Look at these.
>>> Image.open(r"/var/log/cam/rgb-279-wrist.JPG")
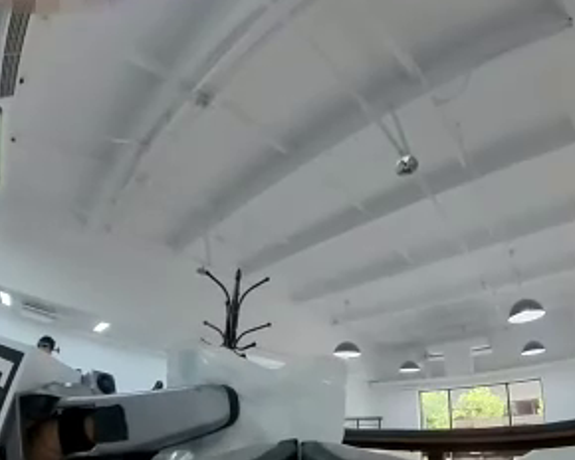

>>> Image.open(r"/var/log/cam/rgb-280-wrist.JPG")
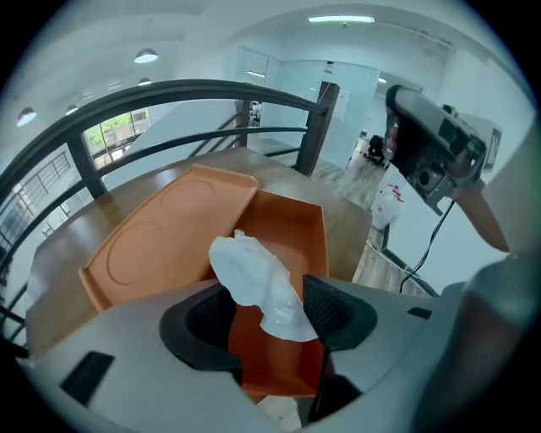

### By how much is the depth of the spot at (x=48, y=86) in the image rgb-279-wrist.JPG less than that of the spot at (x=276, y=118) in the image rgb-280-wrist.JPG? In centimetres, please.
55 centimetres

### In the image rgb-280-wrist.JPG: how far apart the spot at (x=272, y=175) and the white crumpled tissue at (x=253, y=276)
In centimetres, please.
About 39 centimetres

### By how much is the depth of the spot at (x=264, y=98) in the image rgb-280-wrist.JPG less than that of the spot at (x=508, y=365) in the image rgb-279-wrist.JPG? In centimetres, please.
516 centimetres

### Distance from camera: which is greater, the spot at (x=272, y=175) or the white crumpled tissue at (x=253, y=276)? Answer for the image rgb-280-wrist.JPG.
The spot at (x=272, y=175)

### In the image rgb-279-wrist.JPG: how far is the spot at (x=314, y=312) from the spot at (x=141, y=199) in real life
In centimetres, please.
About 450 centimetres

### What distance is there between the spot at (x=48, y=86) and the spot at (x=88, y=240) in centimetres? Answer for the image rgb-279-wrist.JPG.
About 278 centimetres

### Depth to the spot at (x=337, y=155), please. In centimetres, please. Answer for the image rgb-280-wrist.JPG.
About 299 centimetres

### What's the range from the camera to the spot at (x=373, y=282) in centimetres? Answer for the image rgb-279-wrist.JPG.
About 592 centimetres

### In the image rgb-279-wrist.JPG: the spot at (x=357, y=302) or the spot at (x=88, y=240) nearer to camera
The spot at (x=88, y=240)

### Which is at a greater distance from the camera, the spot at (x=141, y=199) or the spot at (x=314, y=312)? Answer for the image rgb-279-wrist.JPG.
The spot at (x=314, y=312)

